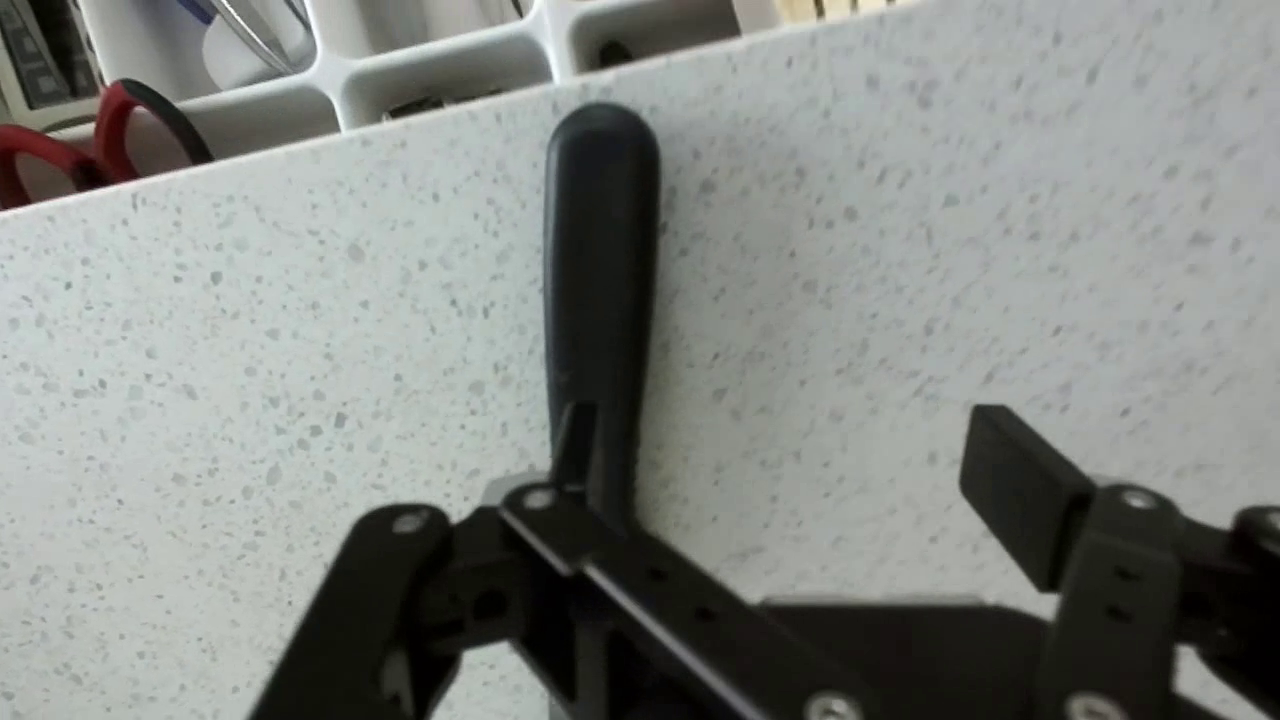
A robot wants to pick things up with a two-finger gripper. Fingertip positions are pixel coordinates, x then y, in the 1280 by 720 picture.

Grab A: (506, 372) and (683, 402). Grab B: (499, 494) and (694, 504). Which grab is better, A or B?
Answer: A

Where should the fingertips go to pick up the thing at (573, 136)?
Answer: [[507, 314], [695, 321]]

